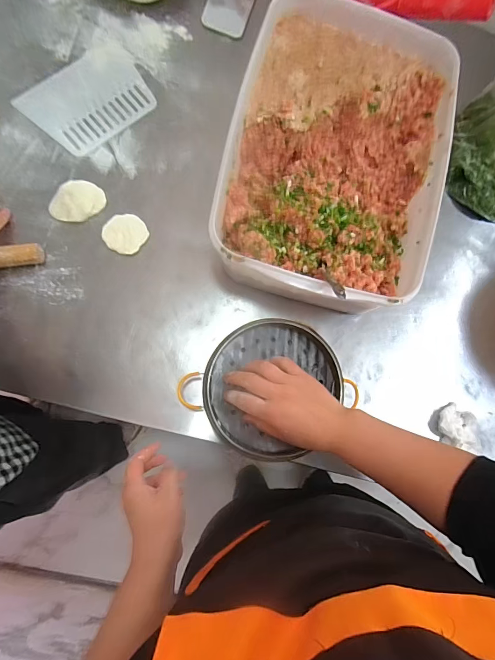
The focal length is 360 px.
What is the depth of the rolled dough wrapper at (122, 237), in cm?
48.7
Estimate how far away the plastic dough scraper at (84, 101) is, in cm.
50.3
